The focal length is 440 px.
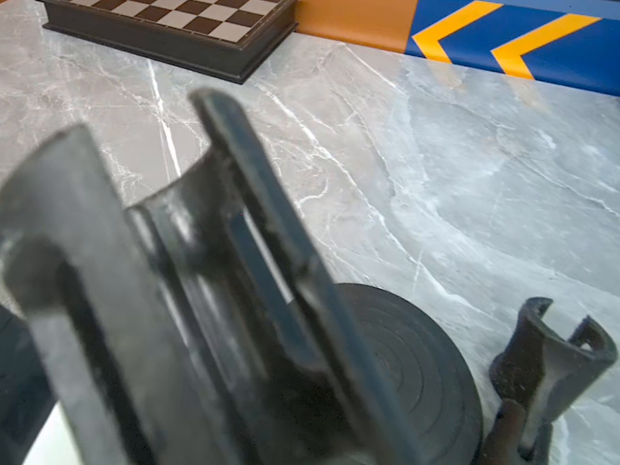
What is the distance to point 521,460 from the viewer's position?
0.761ft

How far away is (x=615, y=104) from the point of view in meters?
0.493

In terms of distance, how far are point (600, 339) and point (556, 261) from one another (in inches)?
3.86

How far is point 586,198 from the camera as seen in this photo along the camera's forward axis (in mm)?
398

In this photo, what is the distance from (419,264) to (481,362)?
6.6cm

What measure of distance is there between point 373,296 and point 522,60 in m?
0.381

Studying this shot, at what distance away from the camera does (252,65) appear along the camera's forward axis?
1.528ft

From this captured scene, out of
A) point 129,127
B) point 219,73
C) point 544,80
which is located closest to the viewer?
point 129,127

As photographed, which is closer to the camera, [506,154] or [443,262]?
[443,262]

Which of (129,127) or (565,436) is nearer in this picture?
(565,436)

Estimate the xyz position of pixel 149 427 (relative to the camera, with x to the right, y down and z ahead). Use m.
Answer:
(-0.021, 0.023, 0.056)

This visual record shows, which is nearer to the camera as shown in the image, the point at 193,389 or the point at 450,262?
the point at 193,389

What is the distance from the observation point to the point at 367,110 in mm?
447

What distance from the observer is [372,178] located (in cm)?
38.4

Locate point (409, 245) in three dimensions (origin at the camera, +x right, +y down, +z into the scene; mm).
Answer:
(65, 6, 342)

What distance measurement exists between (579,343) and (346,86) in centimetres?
29.4

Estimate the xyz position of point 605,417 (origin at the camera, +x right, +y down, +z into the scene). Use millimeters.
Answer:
(144, 86, 285)

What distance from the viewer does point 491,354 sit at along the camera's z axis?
0.975 ft

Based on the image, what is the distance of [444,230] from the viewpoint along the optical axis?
357 millimetres

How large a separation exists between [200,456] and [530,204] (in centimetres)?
37.5

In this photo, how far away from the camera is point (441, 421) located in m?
0.244

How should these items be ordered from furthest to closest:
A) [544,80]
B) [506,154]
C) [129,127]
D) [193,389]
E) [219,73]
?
1. [544,80]
2. [219,73]
3. [506,154]
4. [129,127]
5. [193,389]
